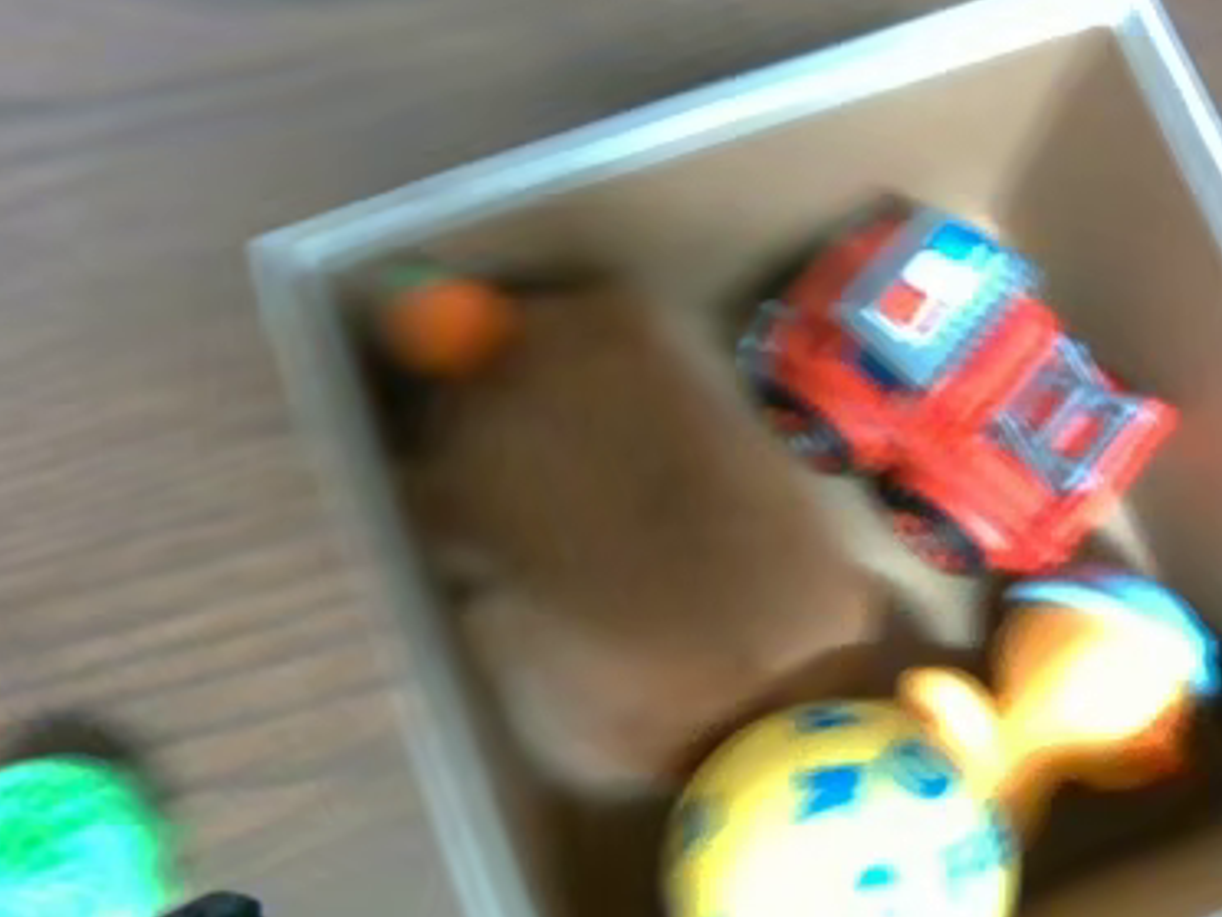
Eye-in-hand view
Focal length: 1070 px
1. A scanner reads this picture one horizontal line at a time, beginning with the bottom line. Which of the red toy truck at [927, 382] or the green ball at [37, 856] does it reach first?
The green ball.
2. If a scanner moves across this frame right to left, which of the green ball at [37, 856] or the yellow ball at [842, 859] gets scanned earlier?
The yellow ball.
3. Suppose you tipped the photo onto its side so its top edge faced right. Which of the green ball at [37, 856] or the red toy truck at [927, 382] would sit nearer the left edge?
The green ball.
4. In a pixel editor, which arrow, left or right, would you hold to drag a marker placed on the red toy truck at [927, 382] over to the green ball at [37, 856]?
Left.
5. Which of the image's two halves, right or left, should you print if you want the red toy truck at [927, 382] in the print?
Right.
